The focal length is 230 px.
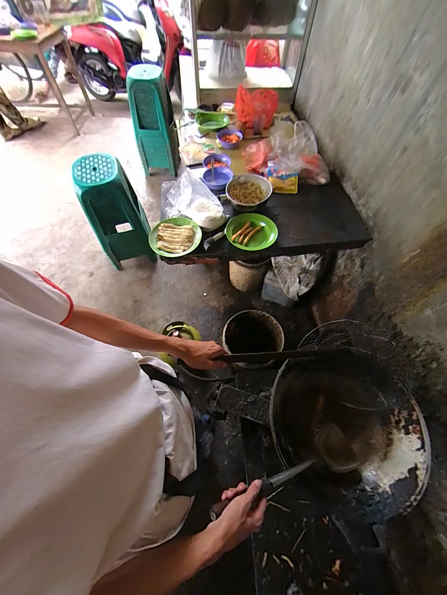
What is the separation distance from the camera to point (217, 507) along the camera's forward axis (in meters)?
0.453

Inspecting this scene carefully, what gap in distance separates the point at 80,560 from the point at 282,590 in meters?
0.825

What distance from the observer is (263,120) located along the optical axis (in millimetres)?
1388

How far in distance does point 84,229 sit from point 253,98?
166.9 centimetres

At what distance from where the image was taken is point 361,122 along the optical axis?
39.45 inches

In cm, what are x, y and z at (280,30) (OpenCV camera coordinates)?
(32.3, -150.5, 127.5)

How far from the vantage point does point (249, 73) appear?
1.694m

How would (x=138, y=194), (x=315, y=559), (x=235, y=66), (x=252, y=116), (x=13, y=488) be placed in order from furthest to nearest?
(x=138, y=194) → (x=235, y=66) → (x=252, y=116) → (x=315, y=559) → (x=13, y=488)

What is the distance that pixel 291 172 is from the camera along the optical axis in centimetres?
110.8

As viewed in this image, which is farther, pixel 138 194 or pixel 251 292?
pixel 138 194

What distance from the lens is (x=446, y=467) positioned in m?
0.722

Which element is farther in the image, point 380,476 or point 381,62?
point 381,62

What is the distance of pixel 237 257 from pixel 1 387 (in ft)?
2.892

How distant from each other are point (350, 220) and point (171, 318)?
1.236m

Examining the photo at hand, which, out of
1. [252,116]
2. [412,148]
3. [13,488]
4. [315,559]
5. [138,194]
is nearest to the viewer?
[13,488]

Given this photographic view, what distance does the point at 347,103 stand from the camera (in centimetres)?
107.0

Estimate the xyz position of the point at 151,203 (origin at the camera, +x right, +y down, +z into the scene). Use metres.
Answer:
(-0.709, -0.936, 2.244)

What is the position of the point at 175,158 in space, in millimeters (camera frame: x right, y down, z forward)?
(-521, -1513, 2462)

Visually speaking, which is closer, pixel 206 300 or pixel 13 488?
pixel 13 488

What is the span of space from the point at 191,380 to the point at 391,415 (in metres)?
1.040

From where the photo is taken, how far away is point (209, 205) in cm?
96.3

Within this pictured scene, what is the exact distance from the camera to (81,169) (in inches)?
51.32

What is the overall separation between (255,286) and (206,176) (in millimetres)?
793
